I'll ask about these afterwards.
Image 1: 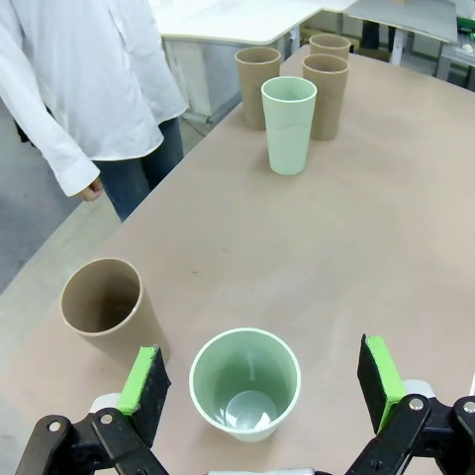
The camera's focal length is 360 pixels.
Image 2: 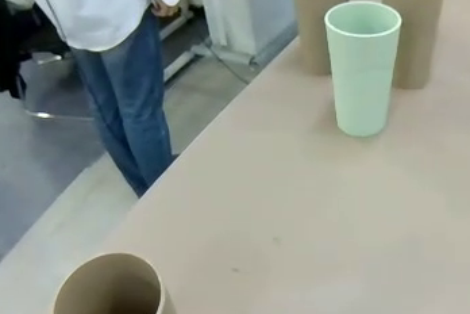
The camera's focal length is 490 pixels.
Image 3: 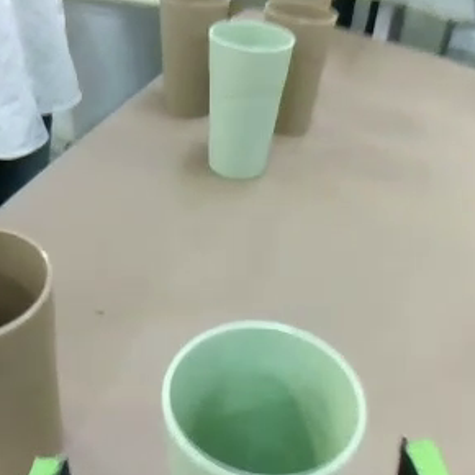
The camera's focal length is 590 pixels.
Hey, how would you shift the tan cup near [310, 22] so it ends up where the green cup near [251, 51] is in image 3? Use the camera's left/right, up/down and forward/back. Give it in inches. left by 3.2 / down by 3.0 / back by 3.3
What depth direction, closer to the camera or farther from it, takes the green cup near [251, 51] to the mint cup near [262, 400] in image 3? closer
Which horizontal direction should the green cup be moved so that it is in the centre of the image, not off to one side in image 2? left
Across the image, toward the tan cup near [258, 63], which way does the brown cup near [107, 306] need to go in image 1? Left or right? right
